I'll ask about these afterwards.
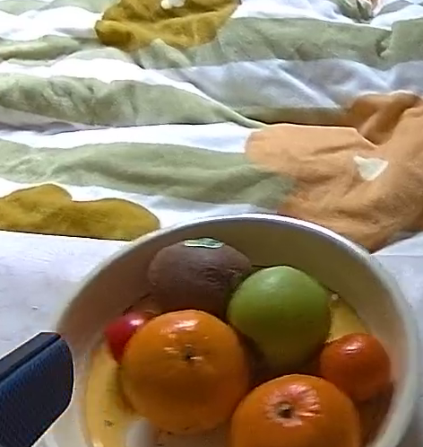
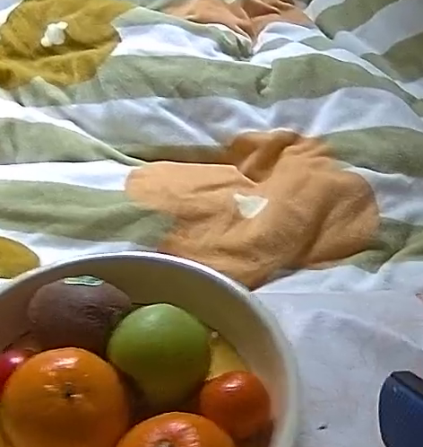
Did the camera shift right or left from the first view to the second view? right
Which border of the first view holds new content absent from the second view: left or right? left
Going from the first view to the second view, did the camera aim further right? yes
